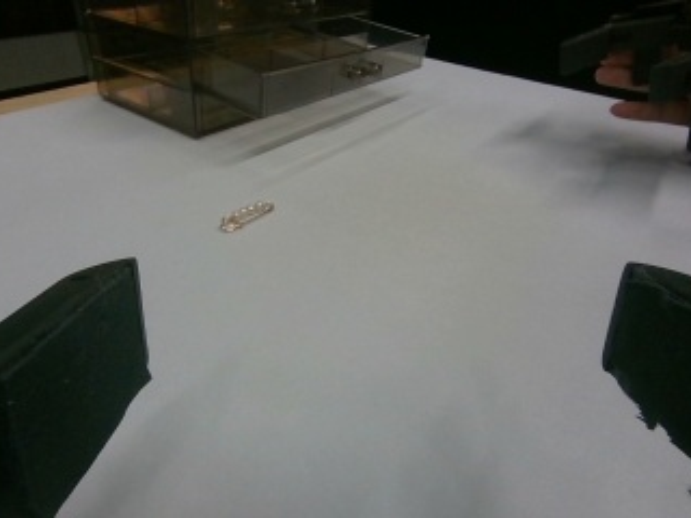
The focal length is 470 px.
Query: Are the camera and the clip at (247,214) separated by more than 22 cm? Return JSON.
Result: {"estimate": true}
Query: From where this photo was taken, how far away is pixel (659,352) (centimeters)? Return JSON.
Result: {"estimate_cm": 7.8}
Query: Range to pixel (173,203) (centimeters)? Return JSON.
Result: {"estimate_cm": 28.4}
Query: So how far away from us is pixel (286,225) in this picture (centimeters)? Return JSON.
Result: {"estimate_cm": 27.6}
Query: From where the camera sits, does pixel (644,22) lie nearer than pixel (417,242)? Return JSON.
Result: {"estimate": false}
